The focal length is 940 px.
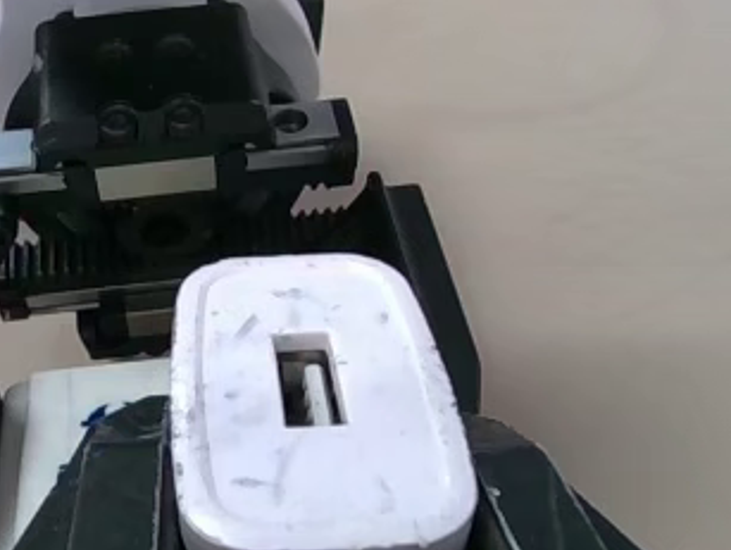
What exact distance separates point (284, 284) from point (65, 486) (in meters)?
0.03

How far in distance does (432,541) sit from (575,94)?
0.785ft

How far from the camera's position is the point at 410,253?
0.15 meters

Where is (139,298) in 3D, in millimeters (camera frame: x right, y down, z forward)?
(-39, 4, 158)

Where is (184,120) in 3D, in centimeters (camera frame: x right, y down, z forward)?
(-2.7, -2.3, 13.7)

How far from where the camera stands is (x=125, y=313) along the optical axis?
0.16 meters

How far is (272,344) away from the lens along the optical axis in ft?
0.27

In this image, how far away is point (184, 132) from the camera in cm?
13.5

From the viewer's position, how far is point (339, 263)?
95 mm

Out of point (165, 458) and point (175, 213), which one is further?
point (175, 213)

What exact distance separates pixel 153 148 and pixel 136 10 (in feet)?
0.09

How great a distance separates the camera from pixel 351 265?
9.4 centimetres

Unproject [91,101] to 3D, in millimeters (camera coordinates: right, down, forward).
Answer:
(-41, -26, 137)

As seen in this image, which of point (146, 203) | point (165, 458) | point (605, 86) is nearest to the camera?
point (165, 458)

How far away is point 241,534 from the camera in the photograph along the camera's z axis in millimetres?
66

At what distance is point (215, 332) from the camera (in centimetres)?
8.4

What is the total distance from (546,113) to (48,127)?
7.05 inches

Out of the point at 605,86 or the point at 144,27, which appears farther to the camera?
the point at 605,86

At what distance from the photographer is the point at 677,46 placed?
315 millimetres

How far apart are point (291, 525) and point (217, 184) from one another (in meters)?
0.09

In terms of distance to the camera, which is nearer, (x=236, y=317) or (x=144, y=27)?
(x=236, y=317)

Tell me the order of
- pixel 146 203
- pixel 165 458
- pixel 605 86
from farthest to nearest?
pixel 605 86
pixel 146 203
pixel 165 458
